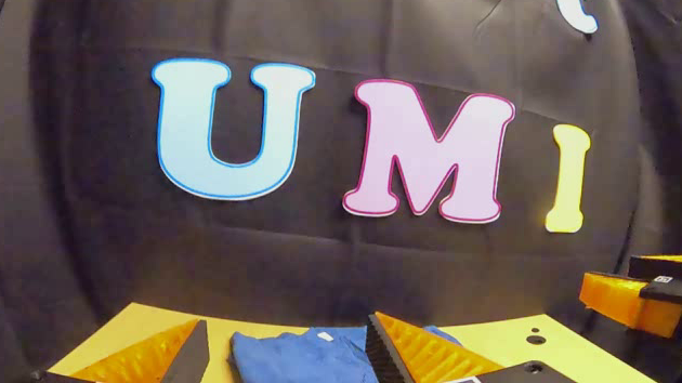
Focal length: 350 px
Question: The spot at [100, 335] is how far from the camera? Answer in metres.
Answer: approximately 0.498 m

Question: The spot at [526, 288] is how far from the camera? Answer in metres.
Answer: approximately 0.812 m

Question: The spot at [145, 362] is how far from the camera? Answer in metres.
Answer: approximately 0.090 m

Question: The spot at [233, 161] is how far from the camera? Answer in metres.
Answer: approximately 0.693 m

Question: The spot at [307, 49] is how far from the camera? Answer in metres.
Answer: approximately 0.690 m

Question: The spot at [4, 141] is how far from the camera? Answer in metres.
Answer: approximately 0.530 m

